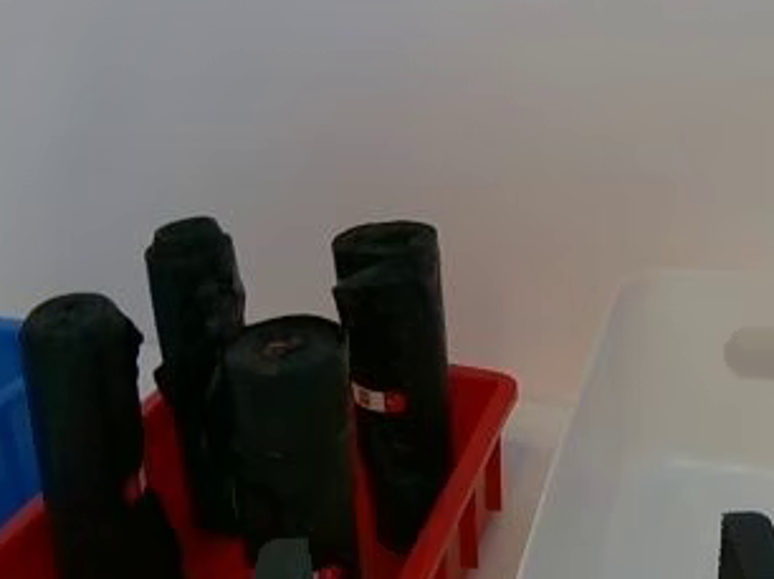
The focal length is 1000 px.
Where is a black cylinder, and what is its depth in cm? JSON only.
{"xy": [287, 360], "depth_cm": 34.2}
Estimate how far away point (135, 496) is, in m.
0.393
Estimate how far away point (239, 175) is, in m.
0.629
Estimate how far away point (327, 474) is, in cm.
35.5
